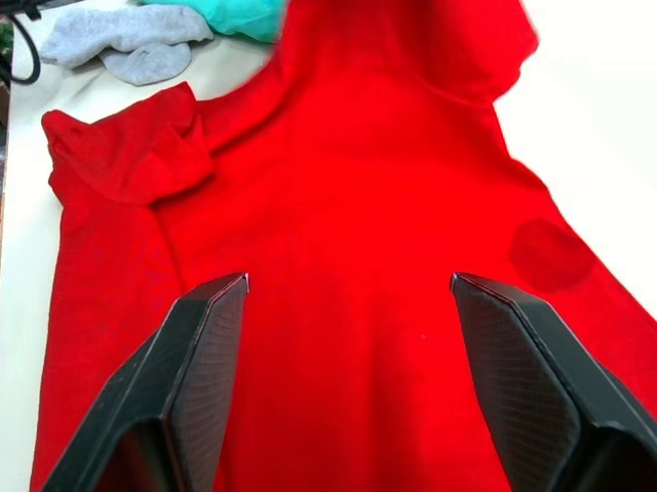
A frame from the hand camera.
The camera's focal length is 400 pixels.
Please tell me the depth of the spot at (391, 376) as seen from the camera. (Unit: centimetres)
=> The camera is 16.7 cm from the spot at (391, 376).
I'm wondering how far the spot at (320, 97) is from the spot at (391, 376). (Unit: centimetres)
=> approx 20.1 cm
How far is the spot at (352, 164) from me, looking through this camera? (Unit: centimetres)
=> 25.3 cm or so.
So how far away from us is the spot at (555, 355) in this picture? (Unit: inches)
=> Somewhere near 2.4 in.
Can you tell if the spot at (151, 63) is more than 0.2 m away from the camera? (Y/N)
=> Y
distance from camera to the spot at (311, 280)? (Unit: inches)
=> It's 8.1 in away.
